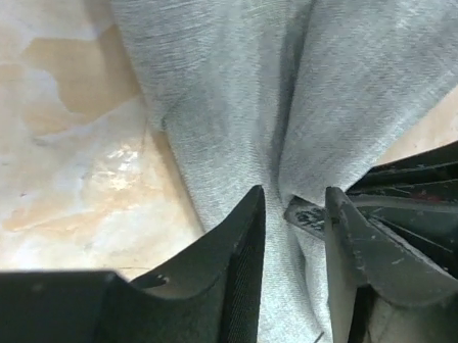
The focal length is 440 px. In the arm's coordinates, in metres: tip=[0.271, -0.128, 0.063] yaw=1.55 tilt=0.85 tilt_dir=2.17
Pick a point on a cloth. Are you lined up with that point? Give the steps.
Cloth: at (305, 28)
Spot straight below the gripper: (229, 161)
Offset right in the picture ≈ 0.033 m
Offset up in the picture ≈ 0.049 m
Picture right, in the arm's axes = (cos(yaw), sin(yaw)) = (cos(1.55), sin(1.55)) = (0.021, 1.000)
Picture up, in the arm's axes = (-sin(yaw), cos(yaw)) = (-1.000, 0.021)
Move = offset right × picture right + offset up × picture up = 0.033 × (0.021, 1.000) + 0.049 × (-1.000, 0.021) = (-0.048, 0.034) m
Target = tip + move = (0.271, -0.128) + (-0.048, 0.034) = (0.223, -0.094) m
Length of the move = √((-0.048)² + 0.034²) = 0.059 m
Lined up (within 0.02 m)? 0.059 ≥ 0.02, so no
